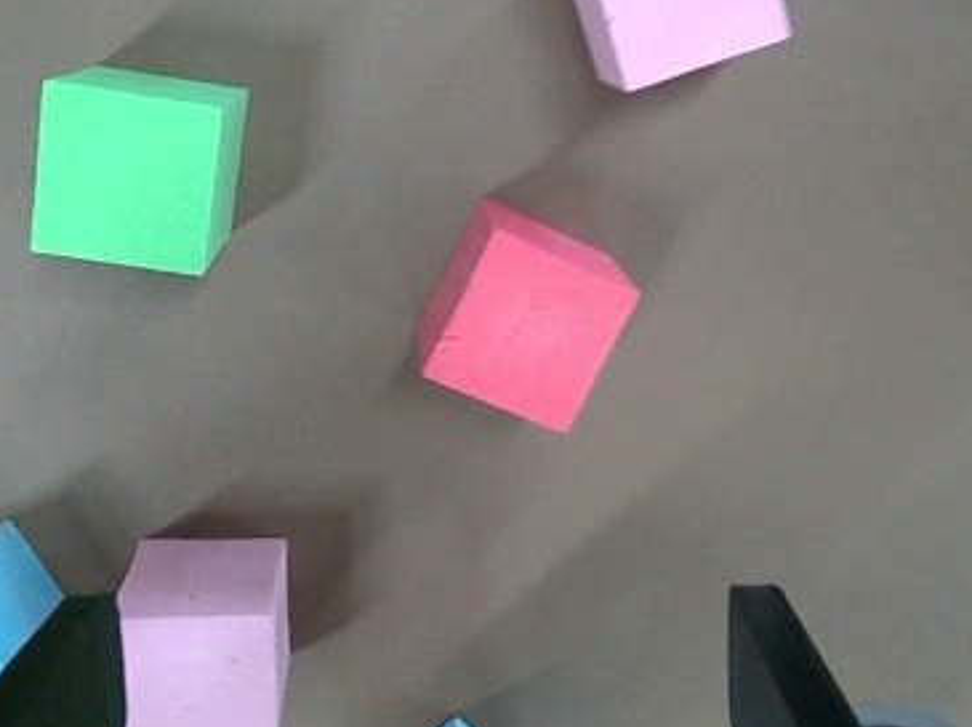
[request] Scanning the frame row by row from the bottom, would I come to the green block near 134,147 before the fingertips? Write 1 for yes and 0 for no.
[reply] 0
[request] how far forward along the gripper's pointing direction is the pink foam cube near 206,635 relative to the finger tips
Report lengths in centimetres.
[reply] 21.9 cm
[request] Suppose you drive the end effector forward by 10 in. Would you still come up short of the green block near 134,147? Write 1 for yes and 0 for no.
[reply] 0
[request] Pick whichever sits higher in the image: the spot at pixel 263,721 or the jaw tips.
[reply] the jaw tips
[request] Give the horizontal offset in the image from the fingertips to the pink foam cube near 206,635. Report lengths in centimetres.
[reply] left by 9.8 cm
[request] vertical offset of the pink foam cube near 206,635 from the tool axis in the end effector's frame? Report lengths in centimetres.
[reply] down by 12.1 cm
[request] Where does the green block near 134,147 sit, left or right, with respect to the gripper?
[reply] left
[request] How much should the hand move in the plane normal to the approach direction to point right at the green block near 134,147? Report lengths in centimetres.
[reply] left by 10.9 cm and up by 6.7 cm
